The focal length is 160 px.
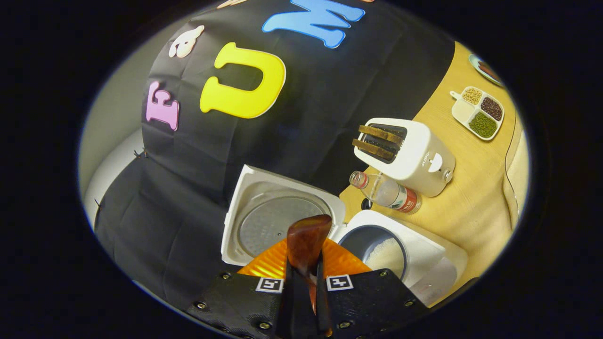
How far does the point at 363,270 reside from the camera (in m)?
0.07

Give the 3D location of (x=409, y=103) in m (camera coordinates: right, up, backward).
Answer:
(0.362, 0.266, -0.368)

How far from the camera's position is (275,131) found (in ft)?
1.62

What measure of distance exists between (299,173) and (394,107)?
45.3cm

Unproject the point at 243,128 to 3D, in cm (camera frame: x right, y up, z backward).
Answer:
(-20.9, 17.9, -49.2)

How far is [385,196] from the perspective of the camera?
0.27 meters

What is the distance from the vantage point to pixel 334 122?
457mm

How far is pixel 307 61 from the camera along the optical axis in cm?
33.2

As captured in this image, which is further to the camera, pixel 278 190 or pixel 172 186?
pixel 172 186

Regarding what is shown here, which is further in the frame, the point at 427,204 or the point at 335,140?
the point at 335,140

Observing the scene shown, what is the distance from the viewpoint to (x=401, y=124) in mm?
241

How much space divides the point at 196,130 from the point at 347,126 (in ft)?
1.96

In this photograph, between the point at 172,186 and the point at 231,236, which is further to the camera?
the point at 172,186

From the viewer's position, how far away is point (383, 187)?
0.27m

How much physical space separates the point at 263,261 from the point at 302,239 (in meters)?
0.04

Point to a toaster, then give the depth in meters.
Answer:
[414, 160], 0.203 meters

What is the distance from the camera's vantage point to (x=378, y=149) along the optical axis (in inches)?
10.50

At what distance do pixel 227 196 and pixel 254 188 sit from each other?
0.57 m
